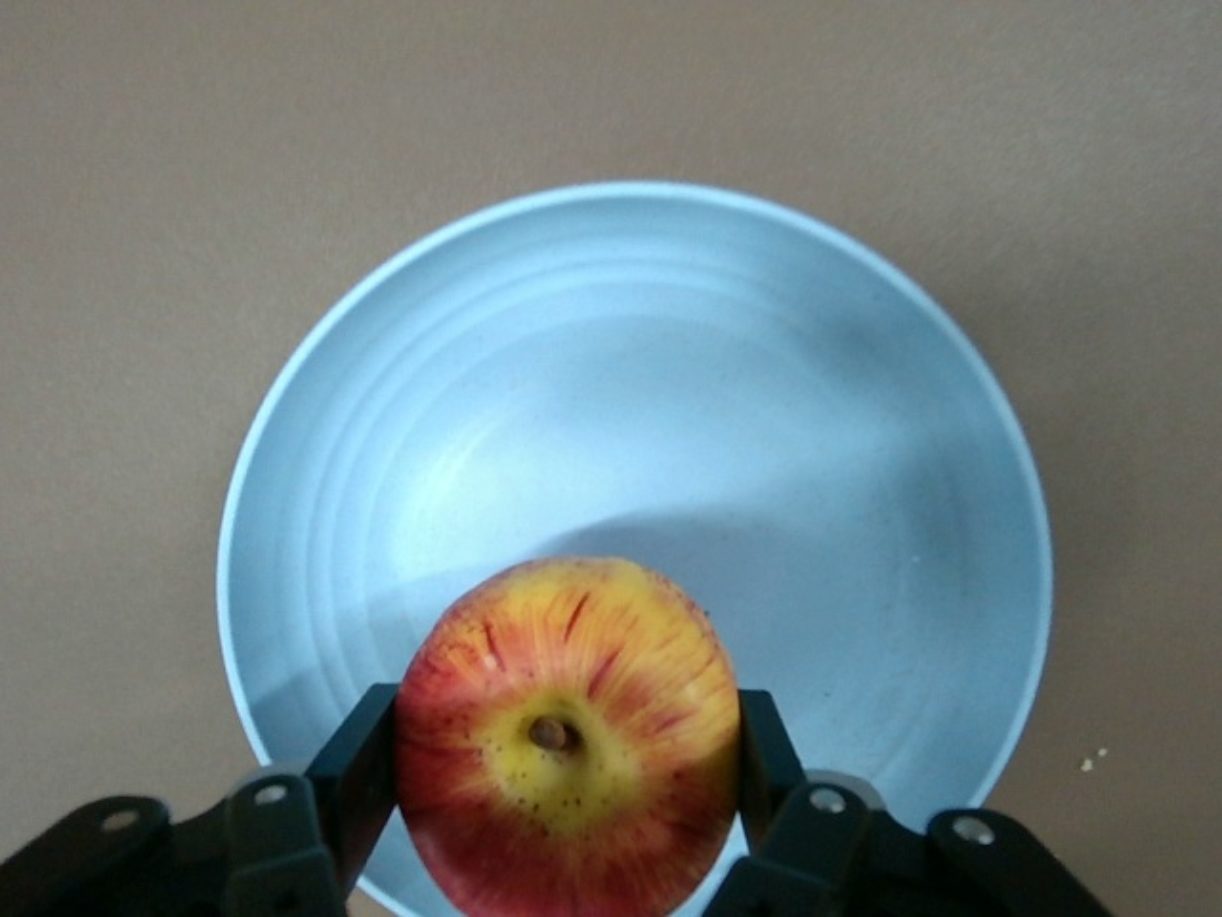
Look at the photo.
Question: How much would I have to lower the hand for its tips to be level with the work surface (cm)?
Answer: The tool tip's height over the work surface is 4.3 cm.

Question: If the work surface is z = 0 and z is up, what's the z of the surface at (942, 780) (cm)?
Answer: Relative to the work surface, the height of the surface at (942, 780) is 2.0 cm.

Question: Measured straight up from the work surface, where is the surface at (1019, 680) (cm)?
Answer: Relative to the work surface, the height of the surface at (1019, 680) is 2.6 cm.

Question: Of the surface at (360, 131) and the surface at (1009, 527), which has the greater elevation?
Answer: The one that's higher is the surface at (1009, 527).

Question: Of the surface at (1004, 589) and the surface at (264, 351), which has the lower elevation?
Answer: The one that's lower is the surface at (264, 351).

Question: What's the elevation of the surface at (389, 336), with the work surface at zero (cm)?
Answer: The surface at (389, 336) is 1.5 cm above the work surface.

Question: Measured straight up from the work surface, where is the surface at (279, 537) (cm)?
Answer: Relative to the work surface, the height of the surface at (279, 537) is 1.7 cm.

